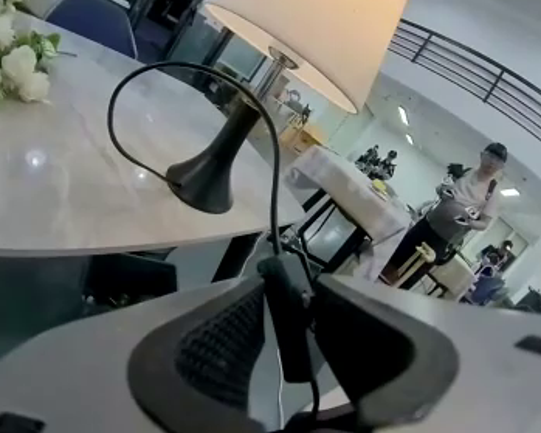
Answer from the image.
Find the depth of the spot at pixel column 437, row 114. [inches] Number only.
134.9
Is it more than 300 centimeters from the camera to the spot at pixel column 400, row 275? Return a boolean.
False
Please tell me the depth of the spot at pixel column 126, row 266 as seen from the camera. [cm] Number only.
67.4
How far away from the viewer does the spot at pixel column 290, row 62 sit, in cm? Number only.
23.1
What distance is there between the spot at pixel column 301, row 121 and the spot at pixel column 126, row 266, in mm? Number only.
4357
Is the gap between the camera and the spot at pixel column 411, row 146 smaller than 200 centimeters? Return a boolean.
False
